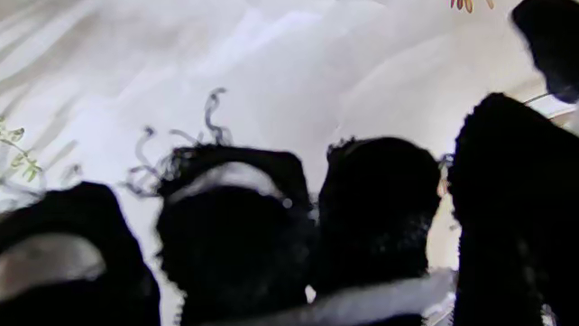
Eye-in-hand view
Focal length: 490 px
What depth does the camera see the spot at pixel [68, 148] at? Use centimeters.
Roughly 41.4 cm.
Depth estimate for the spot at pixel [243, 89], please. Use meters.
About 0.490 m from the camera.
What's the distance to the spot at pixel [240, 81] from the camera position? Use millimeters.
I'd say 486 mm.
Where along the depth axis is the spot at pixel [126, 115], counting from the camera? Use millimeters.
Maybe 434 mm.
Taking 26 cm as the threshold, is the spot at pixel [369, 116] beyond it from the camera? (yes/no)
Yes
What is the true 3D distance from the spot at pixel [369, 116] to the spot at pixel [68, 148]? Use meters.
0.326 m
